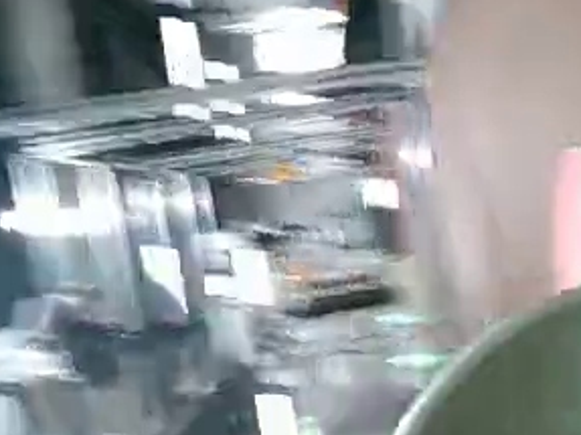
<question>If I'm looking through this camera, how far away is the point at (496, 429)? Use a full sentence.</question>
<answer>The photo places the point at (496, 429) at a depth of 0.16 m.</answer>
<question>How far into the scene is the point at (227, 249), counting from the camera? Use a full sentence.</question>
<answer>Measured from the camera, the point at (227, 249) is 4.24 m away.</answer>
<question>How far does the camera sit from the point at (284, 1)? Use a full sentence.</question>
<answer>The range from the camera to the point at (284, 1) is 4.83 m.</answer>
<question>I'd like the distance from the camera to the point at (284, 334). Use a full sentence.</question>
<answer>The point at (284, 334) has a depth from the camera of 3.69 m.</answer>
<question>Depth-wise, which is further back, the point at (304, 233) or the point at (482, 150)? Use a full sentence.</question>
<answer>Checking the point at (304, 233) against the point at (482, 150), the farther from the camera turns out to be the point at (304, 233).</answer>
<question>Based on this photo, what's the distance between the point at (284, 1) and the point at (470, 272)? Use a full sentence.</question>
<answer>The distance of the point at (284, 1) from the point at (470, 272) is about 3.70 m.</answer>
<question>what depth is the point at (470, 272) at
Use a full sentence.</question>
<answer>The photo places the point at (470, 272) at a depth of 1.41 m.</answer>
